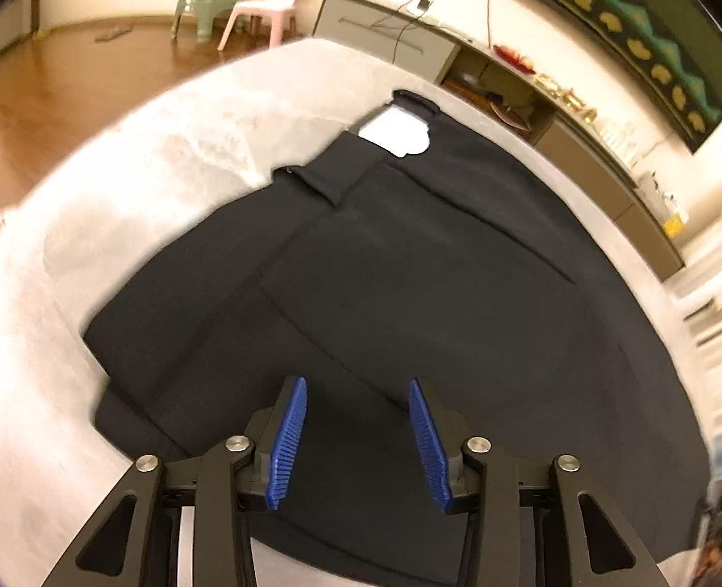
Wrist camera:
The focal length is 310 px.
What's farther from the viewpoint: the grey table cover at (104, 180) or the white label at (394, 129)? The white label.
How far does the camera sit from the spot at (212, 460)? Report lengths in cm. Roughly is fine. 6cm.
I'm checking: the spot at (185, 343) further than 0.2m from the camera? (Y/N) N.
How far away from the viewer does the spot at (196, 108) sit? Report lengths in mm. 197mm.
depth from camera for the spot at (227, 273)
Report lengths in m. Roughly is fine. 0.14m.
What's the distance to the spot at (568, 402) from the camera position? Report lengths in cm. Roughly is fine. 17cm.
